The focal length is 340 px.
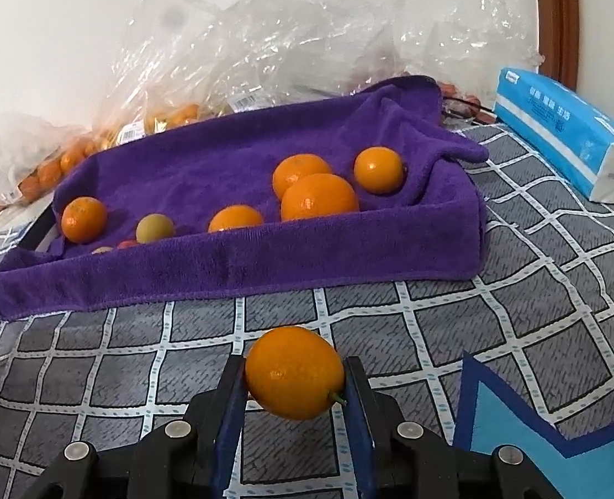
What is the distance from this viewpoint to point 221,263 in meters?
0.168

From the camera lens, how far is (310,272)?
17.0 cm

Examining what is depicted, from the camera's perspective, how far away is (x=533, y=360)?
11.9cm

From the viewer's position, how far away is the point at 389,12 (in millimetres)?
269

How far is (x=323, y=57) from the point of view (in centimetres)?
31.4

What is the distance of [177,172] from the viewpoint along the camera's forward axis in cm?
30.7

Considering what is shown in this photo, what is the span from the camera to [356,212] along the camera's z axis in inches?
6.34

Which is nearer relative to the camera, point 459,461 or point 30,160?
point 459,461

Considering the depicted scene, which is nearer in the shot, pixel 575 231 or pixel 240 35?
pixel 575 231

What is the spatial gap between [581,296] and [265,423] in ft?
0.521

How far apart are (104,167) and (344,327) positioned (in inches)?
12.44

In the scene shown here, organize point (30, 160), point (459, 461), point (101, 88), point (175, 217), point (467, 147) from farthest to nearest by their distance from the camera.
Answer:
point (101, 88) → point (30, 160) → point (175, 217) → point (467, 147) → point (459, 461)

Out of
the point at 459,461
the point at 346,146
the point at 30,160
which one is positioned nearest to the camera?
the point at 459,461

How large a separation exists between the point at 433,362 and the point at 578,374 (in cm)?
7.0

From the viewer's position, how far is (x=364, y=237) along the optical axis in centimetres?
16.1

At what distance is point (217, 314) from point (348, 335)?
0.070m

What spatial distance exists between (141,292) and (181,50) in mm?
338

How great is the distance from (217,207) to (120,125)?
0.910 ft

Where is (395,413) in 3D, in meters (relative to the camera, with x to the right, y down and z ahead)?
(0.025, 0.044, 0.084)

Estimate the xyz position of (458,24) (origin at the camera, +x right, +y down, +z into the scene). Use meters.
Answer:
(0.206, -0.312, 0.357)

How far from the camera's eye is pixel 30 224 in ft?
1.011

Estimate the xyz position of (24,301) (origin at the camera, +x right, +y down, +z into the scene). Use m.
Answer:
(-0.206, 0.033, 0.183)
